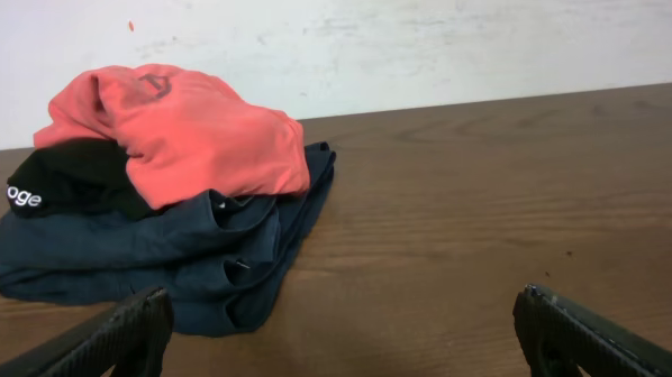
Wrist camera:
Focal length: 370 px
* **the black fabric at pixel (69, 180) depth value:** 12 inches
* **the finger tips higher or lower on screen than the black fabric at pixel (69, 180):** lower
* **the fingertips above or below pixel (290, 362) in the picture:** above
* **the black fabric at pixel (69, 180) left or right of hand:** left
